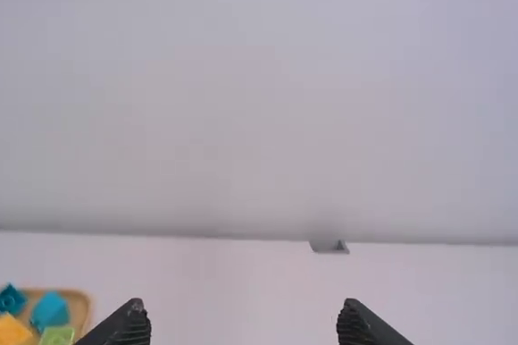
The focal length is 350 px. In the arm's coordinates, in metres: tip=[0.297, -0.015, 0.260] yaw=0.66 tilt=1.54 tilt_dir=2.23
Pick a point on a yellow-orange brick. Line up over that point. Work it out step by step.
Yellow-orange brick: at (8, 337)
Going straight down, the gripper lands: below the image
Error right in the image: about -0.223 m
Error up in the image: about 0.188 m
Image right, in the arm's axes = (cos(yaw), sin(yaw)) = (cos(0.66), sin(0.66)) = (0.790, 0.613)
Image up, in the arm's axes = (-sin(yaw), cos(yaw)) = (-0.613, 0.790)
Move = error right * image right + error up * image up = -0.223 * (0.790, 0.613) + 0.188 * (-0.613, 0.790) = (-0.291, 0.012) m
Goal = tip + move = (0.297, -0.015) + (-0.291, 0.012) = (0.006, -0.003) m
Distance to move = sqrt((-0.291)^2 + 0.012^2) = 0.291 m
Already lined up (within 0.02 m)? 0.291 >= 0.02, so no
